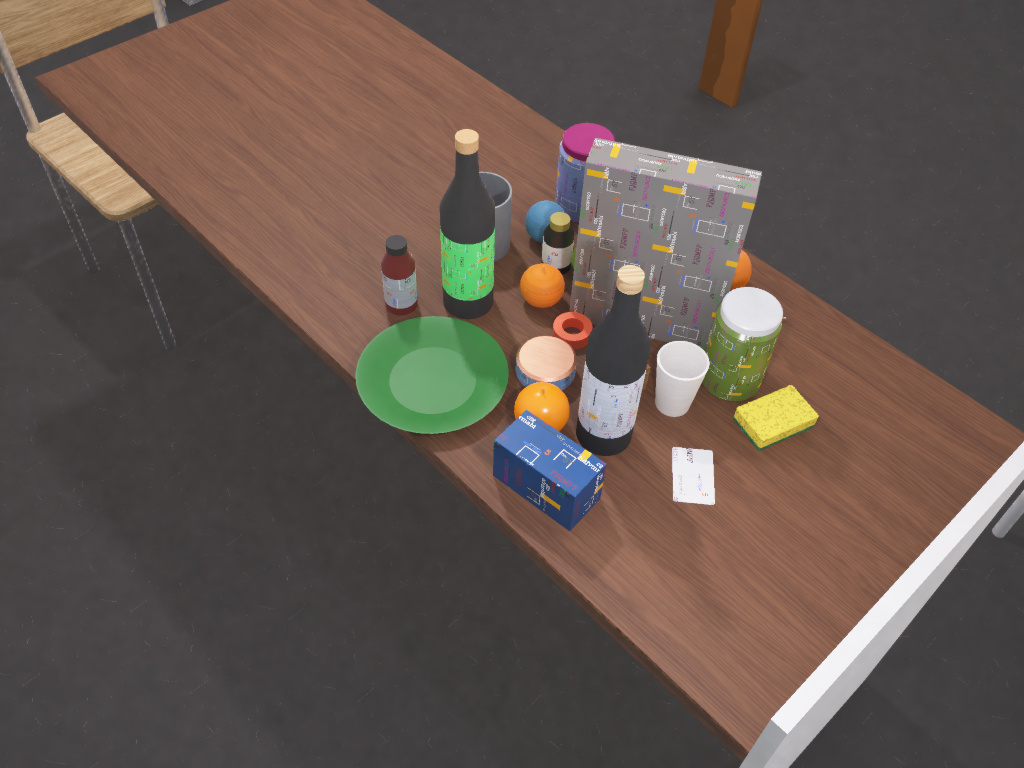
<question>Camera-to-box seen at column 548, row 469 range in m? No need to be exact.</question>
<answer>Roughly 1.2 m.</answer>
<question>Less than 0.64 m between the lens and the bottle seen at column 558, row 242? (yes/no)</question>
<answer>No</answer>
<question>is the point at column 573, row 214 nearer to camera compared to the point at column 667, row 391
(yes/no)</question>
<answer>No</answer>
